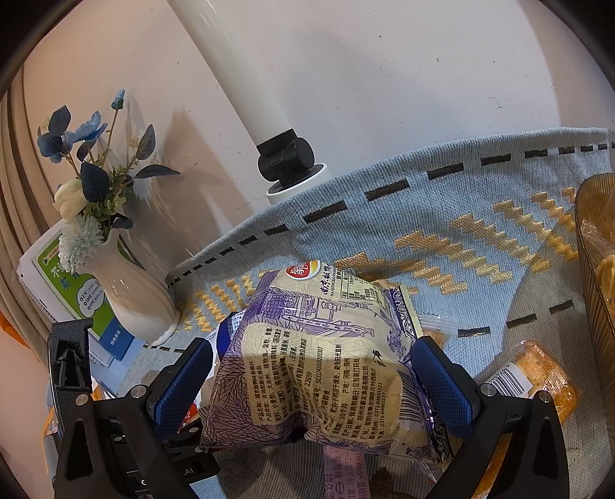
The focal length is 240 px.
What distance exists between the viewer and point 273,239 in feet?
0.484

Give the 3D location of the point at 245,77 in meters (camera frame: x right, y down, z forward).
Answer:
(-0.031, -0.095, 0.088)

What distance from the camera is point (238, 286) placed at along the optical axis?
207mm

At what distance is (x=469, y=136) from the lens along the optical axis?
129 mm

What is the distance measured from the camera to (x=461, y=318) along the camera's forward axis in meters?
0.111

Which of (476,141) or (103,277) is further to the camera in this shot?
(103,277)

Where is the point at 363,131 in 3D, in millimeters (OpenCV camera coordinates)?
(42, -103, 154)

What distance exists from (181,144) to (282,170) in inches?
6.21

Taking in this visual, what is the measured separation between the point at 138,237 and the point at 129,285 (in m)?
0.095

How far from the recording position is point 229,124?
0.174m

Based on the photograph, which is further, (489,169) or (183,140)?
(183,140)

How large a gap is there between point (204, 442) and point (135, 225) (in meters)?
0.340

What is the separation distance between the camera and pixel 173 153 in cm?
20.4

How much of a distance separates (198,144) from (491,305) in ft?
0.883

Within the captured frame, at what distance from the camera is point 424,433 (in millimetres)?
65

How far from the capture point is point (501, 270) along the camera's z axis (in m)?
0.108

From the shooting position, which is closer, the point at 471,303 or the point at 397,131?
the point at 471,303
